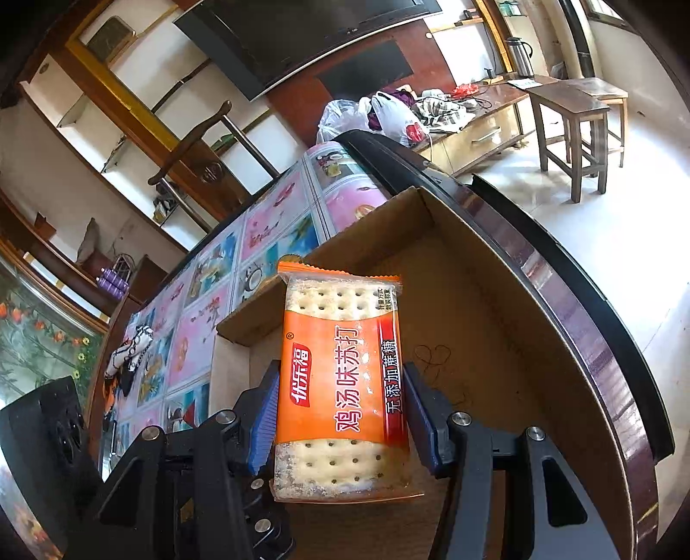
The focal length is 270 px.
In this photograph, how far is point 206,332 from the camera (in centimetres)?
30.6

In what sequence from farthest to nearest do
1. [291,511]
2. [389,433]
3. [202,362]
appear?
1. [202,362]
2. [291,511]
3. [389,433]

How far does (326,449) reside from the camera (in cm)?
9.1

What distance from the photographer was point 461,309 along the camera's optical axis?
0.136 meters

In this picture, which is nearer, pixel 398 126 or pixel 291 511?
pixel 291 511

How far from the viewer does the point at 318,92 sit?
3.593ft

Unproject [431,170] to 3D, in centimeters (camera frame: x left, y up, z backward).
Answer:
(-9.9, 13.7, -25.2)

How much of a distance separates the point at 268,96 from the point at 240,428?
150.0 cm

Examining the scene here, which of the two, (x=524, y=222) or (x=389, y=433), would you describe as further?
(x=524, y=222)

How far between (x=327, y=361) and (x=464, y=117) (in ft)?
4.565

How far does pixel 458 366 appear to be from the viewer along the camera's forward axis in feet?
0.397

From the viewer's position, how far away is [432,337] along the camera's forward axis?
0.138 meters

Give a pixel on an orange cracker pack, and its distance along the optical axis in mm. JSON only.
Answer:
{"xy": [340, 379], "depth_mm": 106}

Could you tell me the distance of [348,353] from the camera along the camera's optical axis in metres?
0.112

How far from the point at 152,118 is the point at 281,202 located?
4.240 ft

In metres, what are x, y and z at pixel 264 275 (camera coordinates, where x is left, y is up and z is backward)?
(0.086, 0.024, -0.293)

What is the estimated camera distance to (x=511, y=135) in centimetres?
109.7

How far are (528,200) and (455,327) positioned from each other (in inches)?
50.40
